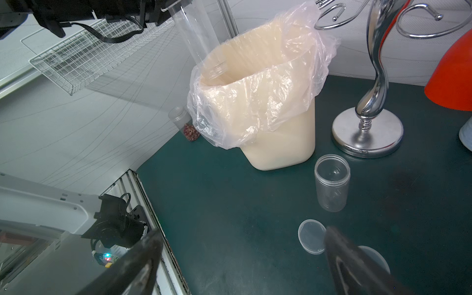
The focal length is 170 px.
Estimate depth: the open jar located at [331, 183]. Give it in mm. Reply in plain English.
The depth is 266 mm.
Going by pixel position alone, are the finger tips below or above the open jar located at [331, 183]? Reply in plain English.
In the 2D image, the finger tips are below the open jar located at [331, 183].
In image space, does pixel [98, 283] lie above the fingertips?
No.
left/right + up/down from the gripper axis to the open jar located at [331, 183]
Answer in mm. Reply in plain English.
Go 143 mm to the right and 85 mm down.
